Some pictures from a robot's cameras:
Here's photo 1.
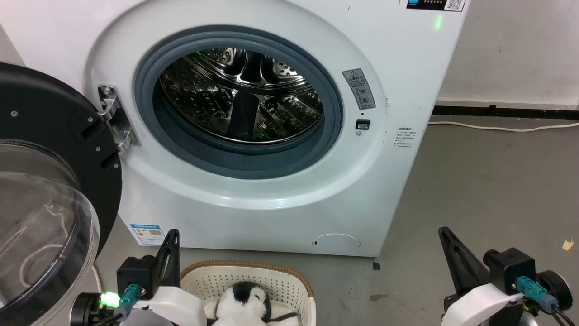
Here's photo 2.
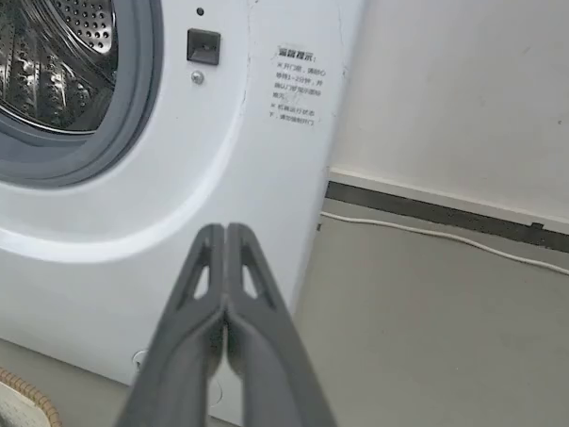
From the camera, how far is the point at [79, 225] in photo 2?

0.43 m.

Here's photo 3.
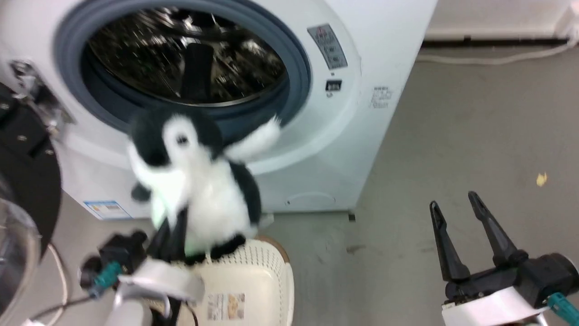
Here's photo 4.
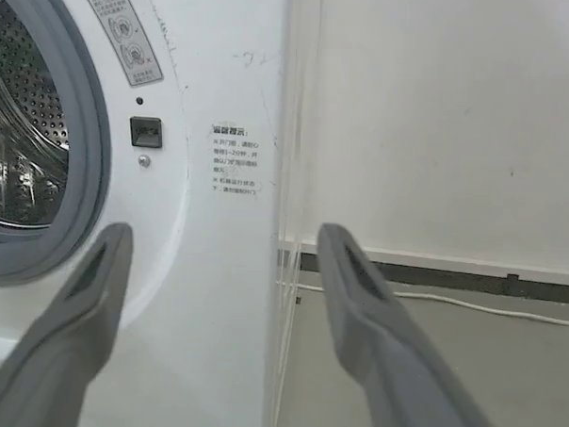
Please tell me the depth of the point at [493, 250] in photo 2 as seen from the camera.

0.90 m.

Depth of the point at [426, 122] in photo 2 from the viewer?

0.84 m.

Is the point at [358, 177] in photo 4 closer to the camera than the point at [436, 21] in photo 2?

Nope.

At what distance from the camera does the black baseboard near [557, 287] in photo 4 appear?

0.89 m.

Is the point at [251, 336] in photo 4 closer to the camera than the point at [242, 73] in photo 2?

Nope.

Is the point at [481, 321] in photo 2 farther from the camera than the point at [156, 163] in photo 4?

Yep.

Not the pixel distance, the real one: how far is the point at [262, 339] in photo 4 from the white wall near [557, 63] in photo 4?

0.64 m.

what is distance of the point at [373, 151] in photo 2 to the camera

0.89 m.

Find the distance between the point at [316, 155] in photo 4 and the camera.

0.85 m.

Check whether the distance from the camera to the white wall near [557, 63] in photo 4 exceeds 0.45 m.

Yep.

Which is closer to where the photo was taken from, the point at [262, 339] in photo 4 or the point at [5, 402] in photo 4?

The point at [5, 402] in photo 4.

